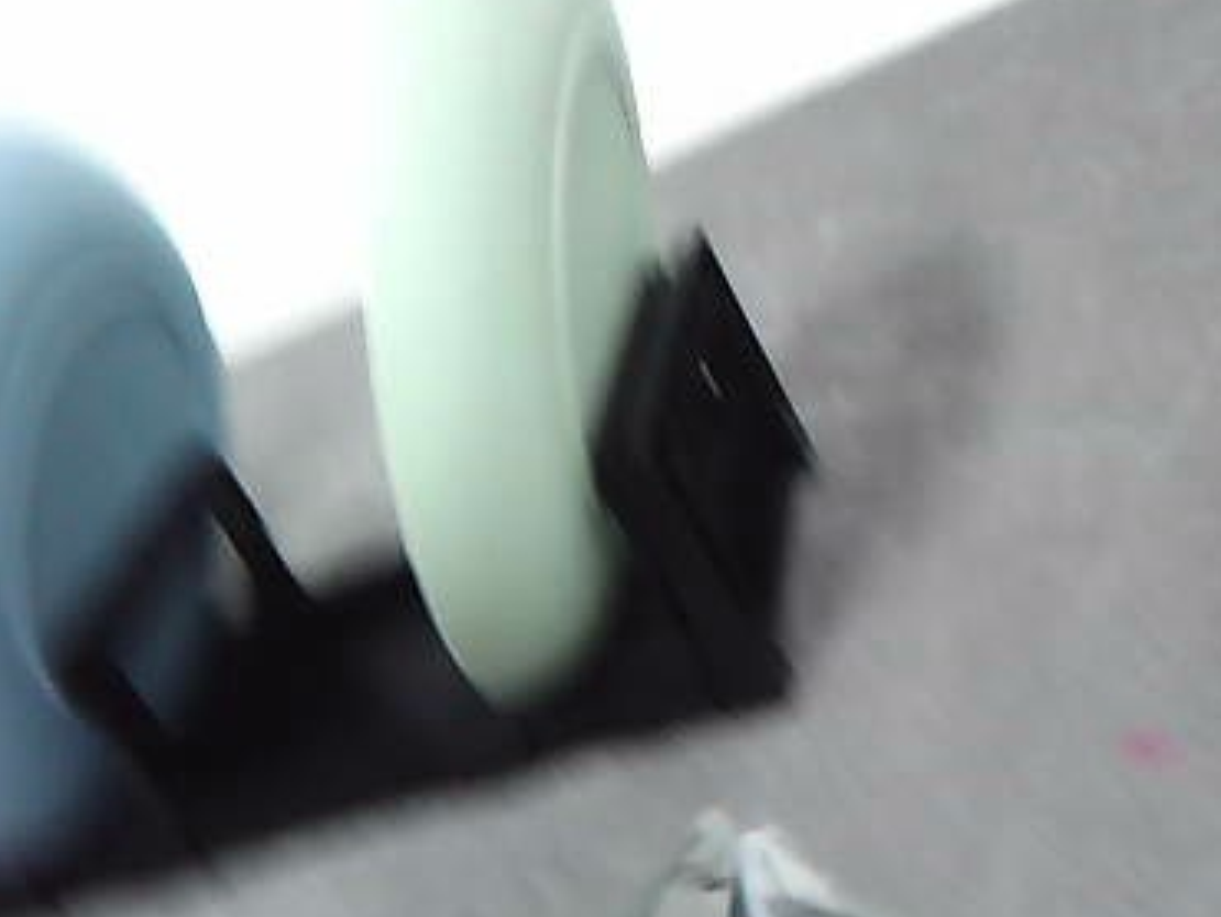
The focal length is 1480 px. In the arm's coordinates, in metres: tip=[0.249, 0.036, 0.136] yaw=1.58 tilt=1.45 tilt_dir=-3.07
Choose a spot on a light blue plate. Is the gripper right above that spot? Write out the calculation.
Light blue plate: at (4, 387)
Where the gripper would land: below the image
Error right in the image: about -0.178 m
Error up in the image: about 0.228 m
Image right, in the arm's axes = (cos(yaw), sin(yaw)) = (cos(1.58), sin(1.58)) = (-0.009, 1.000)
Image up, in the arm's axes = (-sin(yaw), cos(yaw)) = (-1.000, -0.009)
Move = error right * image right + error up * image up = -0.178 * (-0.009, 1.000) + 0.228 * (-1.000, -0.009) = (-0.226, -0.180) m
New position = tip + move = (0.249, 0.036) + (-0.226, -0.180) = (0.023, -0.144) m
Distance to move = sqrt((-0.226)^2 + (-0.180)^2) = 0.289 m
Lined up (within 0.02 m)? 0.289 >= 0.02, so no
